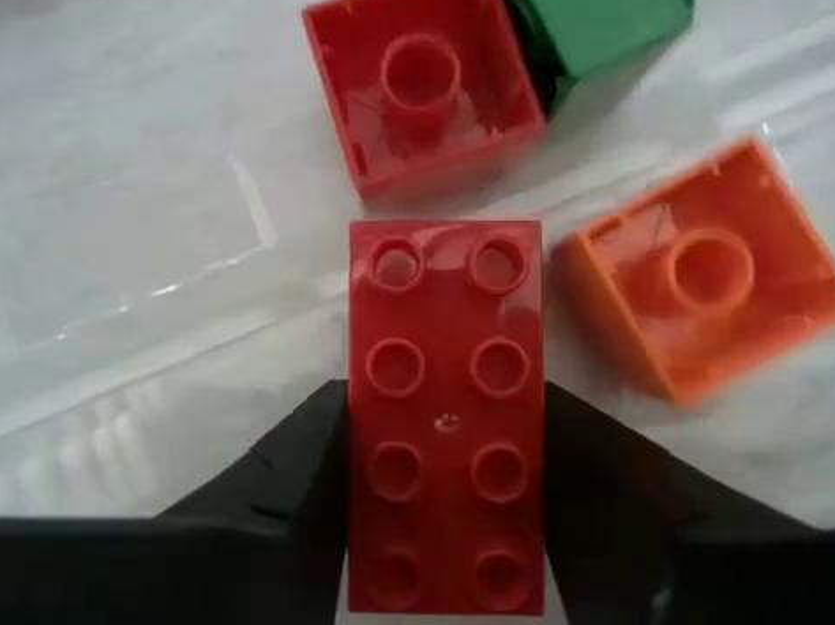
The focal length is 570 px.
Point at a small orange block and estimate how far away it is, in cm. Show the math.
Location: (703, 279)
Edge pixels: (653, 191), (751, 367)
Span in the image = √((751 − 653)² + (367 − 191)²) = 201 px
True span ≈ 3.1 cm
Distance from the camera = focal length × true span / span in the image = 570 × 3.1 / 201 = 8.8 cm
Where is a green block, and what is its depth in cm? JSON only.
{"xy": [588, 30], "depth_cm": 8.2}
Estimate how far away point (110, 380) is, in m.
0.119
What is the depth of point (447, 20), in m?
0.092
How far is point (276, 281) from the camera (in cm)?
11.8
